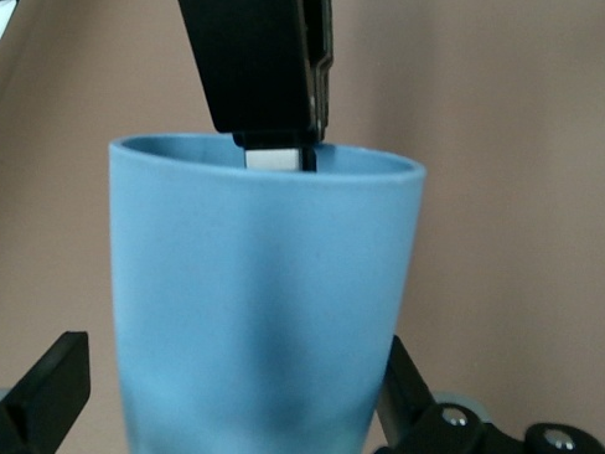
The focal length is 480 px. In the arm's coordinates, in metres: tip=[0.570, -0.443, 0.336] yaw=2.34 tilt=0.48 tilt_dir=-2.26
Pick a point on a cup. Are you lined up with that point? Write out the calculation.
Cup: at (260, 293)
Going straight down, the gripper lands at: (232, 343)
Error right in the picture ≈ 0.014 m
Error up in the picture ≈ 0.009 m
Picture right, in the arm's axes = (cos(yaw), sin(yaw)) = (cos(2.34), sin(2.34)) = (-0.696, 0.718)
Picture up, in the arm's axes = (-sin(yaw), cos(yaw)) = (-0.718, -0.696)
Move = error right * picture right + error up * picture up = 0.014 * (-0.696, 0.718) + 0.009 * (-0.718, -0.696) = (-0.016, 0.004) m
New position = tip + move = (0.570, -0.443) + (-0.016, 0.004) = (0.554, -0.439) m
Distance to move = sqrt((-0.016)^2 + 0.004^2) = 0.016 m
Lined up (within 0.02 m)? 0.016 < 0.02, so yes
